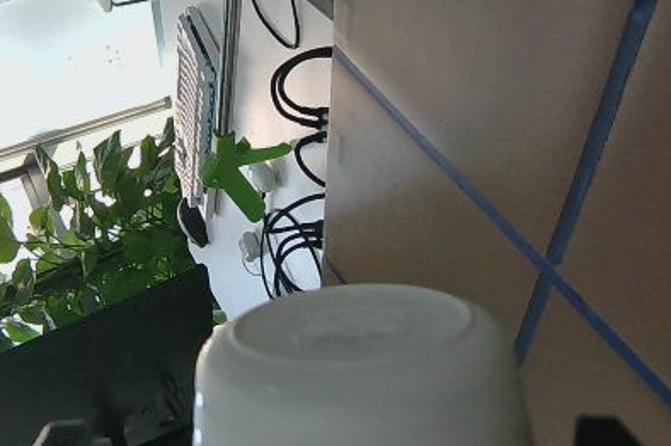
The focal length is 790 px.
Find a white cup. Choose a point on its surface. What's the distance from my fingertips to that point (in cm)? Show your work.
Where the fingertips would meet: pixel (327, 436), depth ≈ 16.0 cm
White cup: pixel (361, 431), depth ≈ 12.2 cm
Forward = object depth − fingertip depth = 12.2 − 16.0 = -3.8 cm
Right of the fingertips ≈ 0.3 cm
Down from the fingertips ≈ -1.4 cm
Total distance = √(forward² + right² + down²) = √((-3.8)² + 0.3² + (-1.4)²) = 4.1 cm
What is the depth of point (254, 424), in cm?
12.7
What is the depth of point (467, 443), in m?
0.126
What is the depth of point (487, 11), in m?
0.417
